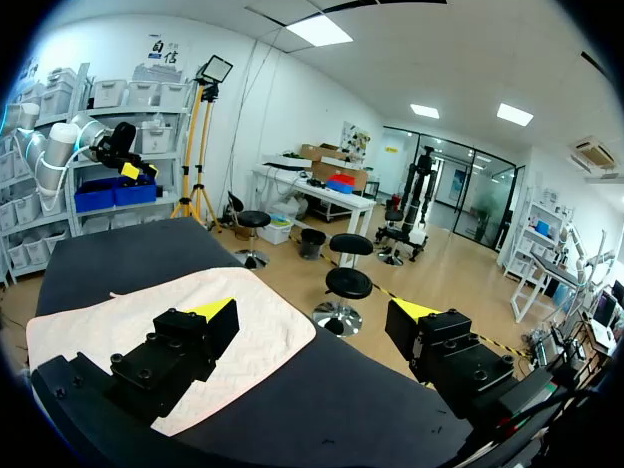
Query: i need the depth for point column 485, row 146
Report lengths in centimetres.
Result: Roughly 279.4 centimetres from the viewpoint.
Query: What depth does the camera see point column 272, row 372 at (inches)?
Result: The camera is 11.9 inches from point column 272, row 372.
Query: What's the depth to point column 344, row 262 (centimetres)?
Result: It's 185.0 centimetres away.
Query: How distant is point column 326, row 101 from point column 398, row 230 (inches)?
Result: Close to 87.6 inches.
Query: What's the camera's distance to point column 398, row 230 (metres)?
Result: It's 2.587 metres away.
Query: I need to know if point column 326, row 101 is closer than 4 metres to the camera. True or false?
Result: True
